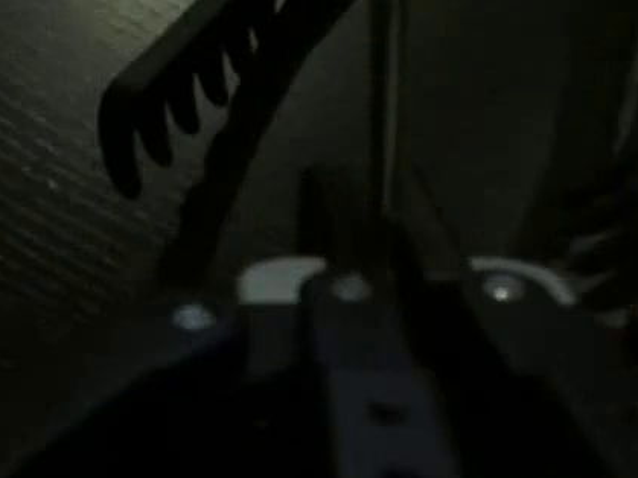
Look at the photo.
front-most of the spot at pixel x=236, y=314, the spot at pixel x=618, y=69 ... the spot at pixel x=236, y=314
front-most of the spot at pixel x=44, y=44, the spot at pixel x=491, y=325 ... the spot at pixel x=491, y=325
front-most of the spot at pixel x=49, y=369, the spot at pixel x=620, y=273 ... the spot at pixel x=49, y=369
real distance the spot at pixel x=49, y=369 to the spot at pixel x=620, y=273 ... 18 centimetres
